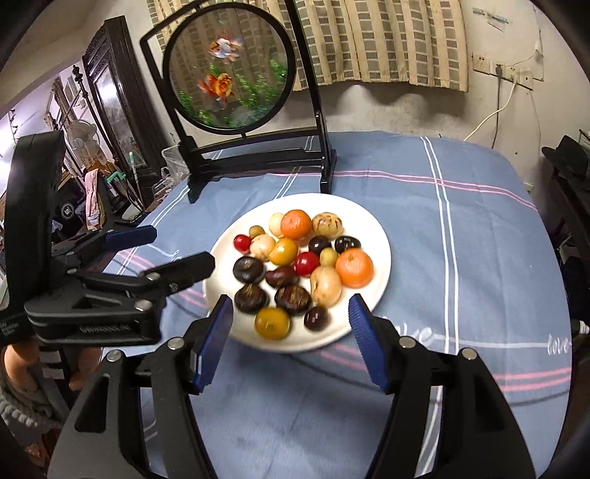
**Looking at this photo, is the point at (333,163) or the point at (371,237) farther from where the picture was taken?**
The point at (333,163).

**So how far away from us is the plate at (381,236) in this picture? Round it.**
28 cm.

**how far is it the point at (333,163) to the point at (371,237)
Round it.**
23 cm.

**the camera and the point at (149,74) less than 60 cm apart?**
No.

